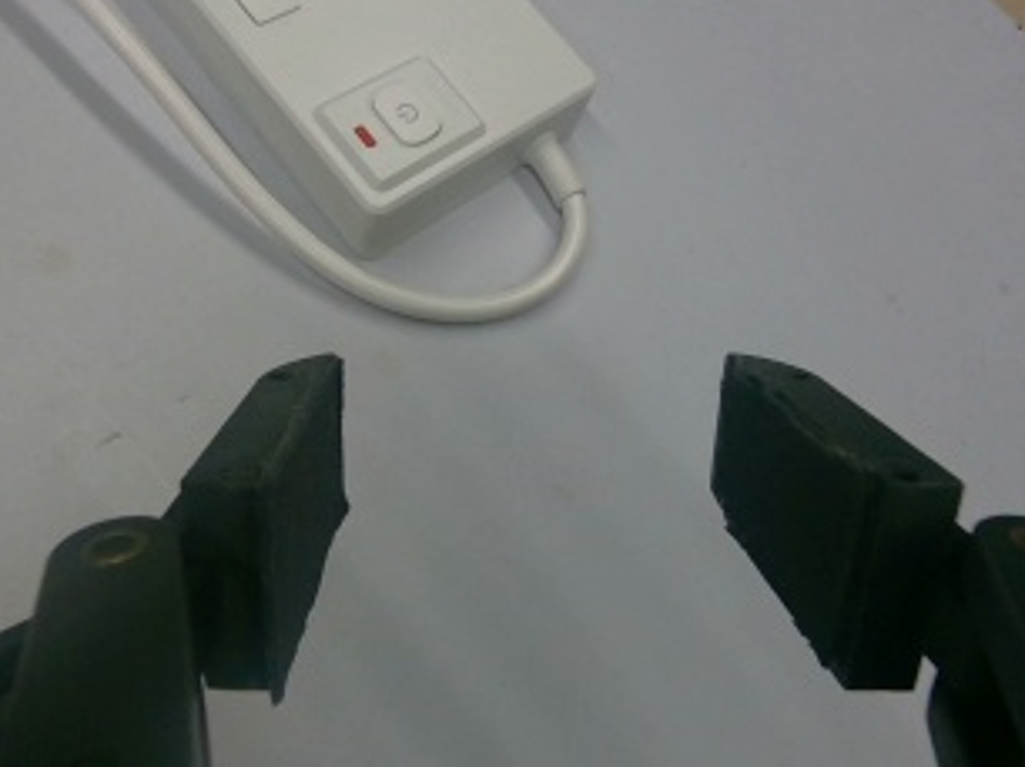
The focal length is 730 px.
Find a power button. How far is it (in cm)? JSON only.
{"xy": [403, 108], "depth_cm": 19.1}
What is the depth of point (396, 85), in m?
0.19
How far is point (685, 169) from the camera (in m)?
0.24
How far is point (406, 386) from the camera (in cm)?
19.5
